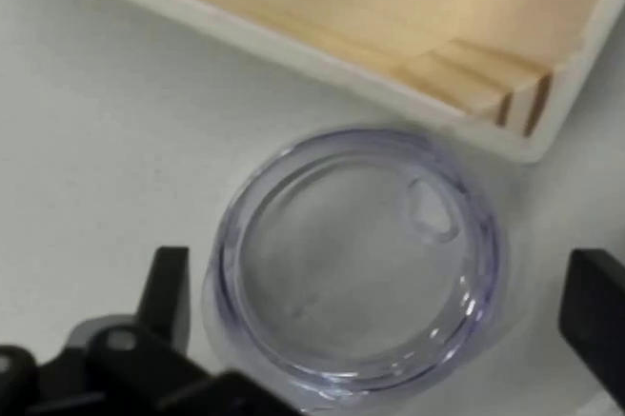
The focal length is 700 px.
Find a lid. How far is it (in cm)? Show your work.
Location: (358, 264)
Endpoints: (245, 184), (462, 346)
Apparent size = sqrt((462 - 245)**2 + (346 - 184)**2) = 271 px
Physical size ~ 8.0 cm
Depth = focal length * physical size / apparent size = 700 * 8.0 / 271 = 20.7 cm
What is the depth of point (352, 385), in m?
0.204
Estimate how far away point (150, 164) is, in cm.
18.7
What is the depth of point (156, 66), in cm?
17.9
